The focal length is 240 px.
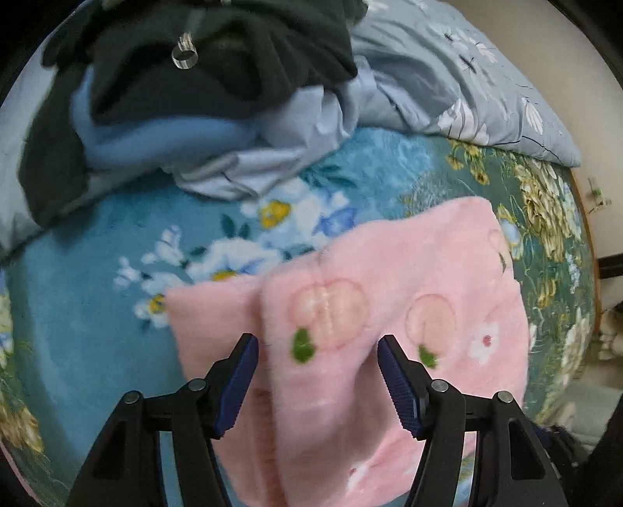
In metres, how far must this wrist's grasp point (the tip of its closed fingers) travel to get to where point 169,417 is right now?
0.09

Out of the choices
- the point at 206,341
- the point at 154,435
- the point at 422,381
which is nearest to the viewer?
the point at 154,435

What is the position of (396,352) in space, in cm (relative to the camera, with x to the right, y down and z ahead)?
(3.5, 3.5, 9.4)

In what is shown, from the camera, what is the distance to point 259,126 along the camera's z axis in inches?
5.97

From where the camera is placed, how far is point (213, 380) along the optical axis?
0.07 m

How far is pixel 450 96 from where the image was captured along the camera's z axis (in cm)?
19.8

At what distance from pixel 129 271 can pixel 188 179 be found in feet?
0.29

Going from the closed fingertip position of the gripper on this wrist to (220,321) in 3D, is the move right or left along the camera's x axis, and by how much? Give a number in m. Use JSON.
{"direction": "left", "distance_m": 0.050}

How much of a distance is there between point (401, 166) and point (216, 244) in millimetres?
185

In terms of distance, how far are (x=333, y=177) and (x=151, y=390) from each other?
231 mm

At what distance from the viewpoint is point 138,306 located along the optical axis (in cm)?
14.3

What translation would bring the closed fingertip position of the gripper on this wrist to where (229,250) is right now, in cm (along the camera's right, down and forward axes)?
(-6.0, -5.0, 3.2)

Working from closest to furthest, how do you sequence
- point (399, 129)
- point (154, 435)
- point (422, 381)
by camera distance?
1. point (154, 435)
2. point (422, 381)
3. point (399, 129)

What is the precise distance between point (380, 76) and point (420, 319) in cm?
24.6

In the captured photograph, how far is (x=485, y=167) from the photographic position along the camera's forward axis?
0.24 m

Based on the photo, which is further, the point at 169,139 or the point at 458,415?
the point at 169,139

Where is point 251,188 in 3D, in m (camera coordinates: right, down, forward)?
(-0.047, -0.063, 0.170)

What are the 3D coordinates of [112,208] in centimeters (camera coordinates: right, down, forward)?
(-18.4, -5.8, 15.6)

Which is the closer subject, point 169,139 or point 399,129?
point 169,139

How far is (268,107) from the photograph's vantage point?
0.14 meters

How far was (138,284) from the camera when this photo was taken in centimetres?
14.5

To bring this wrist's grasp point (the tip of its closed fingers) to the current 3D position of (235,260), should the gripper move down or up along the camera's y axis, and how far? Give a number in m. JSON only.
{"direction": "up", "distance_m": 0.042}

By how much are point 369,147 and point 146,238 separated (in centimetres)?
21.8

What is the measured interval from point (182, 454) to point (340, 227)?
16.9cm

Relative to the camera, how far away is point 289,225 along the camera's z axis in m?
0.17

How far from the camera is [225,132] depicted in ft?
0.47

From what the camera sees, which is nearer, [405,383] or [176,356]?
[405,383]
